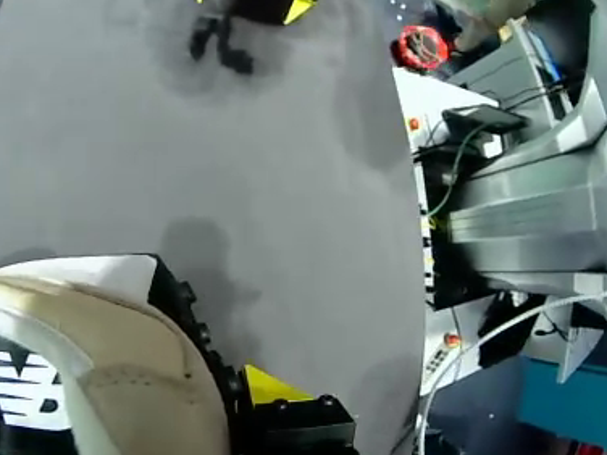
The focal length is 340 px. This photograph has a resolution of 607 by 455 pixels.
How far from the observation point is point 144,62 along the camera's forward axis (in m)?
0.359

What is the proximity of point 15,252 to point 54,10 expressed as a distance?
343 mm

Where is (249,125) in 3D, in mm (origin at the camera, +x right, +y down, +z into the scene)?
(-63, -127, 405)

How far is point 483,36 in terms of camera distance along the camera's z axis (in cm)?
192.0

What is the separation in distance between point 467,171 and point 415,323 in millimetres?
542

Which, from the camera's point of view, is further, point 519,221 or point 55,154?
point 519,221

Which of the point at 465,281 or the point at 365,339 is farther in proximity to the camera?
the point at 465,281

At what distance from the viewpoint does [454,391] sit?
1447 mm

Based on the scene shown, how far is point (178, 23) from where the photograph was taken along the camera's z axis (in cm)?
38.1

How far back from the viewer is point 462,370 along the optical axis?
0.817 m

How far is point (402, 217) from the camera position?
48.8 cm

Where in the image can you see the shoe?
[99, 405]

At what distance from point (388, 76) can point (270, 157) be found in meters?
0.264

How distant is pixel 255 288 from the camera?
0.388 metres

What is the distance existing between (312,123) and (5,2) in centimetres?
50.4

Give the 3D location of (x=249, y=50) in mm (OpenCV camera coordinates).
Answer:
(-63, -241, 418)

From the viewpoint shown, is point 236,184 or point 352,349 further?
point 352,349

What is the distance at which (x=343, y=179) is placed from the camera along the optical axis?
451mm
